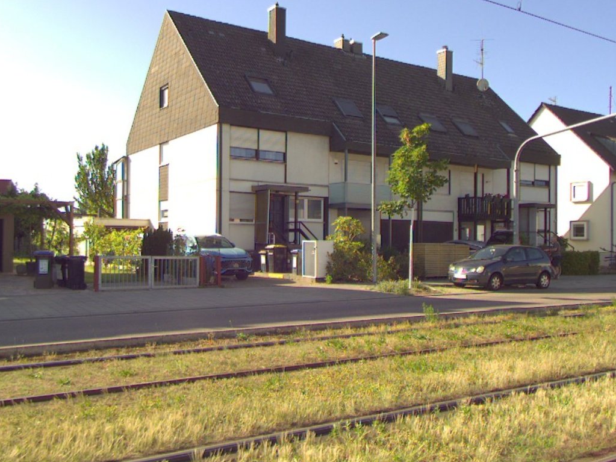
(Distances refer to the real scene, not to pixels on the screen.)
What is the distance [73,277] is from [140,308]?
4702mm

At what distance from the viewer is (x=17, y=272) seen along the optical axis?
19813 mm

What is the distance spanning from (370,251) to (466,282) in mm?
3405

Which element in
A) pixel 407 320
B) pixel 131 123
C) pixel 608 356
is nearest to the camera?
pixel 608 356

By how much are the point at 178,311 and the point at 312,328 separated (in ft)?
12.4

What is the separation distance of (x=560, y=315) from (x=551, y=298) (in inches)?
175

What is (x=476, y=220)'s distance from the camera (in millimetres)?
35205

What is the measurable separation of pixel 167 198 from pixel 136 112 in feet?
21.5

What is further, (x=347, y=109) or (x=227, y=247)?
(x=347, y=109)

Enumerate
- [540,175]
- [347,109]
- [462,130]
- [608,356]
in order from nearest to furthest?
1. [608,356]
2. [347,109]
3. [462,130]
4. [540,175]

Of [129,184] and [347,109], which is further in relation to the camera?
[129,184]

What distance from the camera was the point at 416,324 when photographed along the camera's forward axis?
10.1 metres

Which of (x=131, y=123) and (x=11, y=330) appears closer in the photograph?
(x=11, y=330)

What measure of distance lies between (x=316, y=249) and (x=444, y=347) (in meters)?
13.1

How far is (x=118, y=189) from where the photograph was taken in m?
33.2

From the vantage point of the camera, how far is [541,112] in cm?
4666

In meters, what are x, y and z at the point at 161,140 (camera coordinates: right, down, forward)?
(-7.55, -4.44, 29.71)

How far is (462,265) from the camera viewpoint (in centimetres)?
2036

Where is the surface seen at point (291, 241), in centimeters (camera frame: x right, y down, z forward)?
(-80, 45, 2585)

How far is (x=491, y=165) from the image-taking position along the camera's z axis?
35850mm

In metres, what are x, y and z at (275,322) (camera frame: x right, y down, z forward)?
(-0.55, 1.43, 9.64)

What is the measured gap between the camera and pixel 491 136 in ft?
119

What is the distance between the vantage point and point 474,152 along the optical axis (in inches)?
1298
